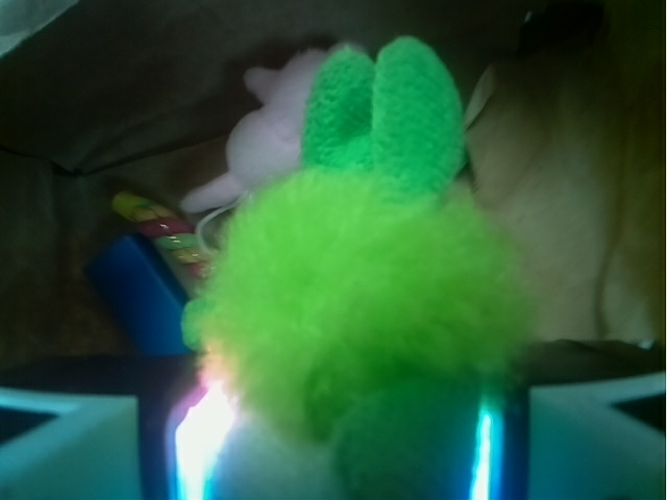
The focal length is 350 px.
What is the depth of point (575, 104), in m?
0.167
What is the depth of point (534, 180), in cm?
17.2
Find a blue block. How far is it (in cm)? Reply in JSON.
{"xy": [138, 285], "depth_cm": 15.4}
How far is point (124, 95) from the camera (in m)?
0.137
